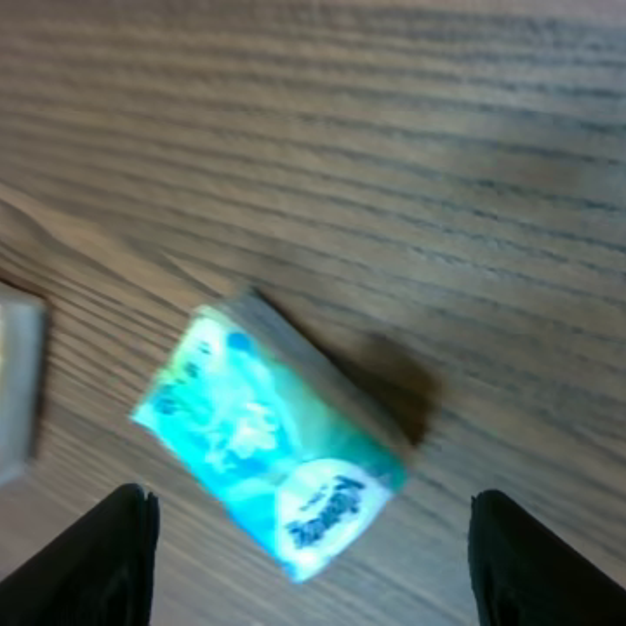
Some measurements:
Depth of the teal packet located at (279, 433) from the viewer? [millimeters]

About 151 millimeters.

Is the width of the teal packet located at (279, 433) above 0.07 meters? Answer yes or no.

No

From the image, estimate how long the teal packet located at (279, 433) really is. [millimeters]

Estimated 73 millimeters.

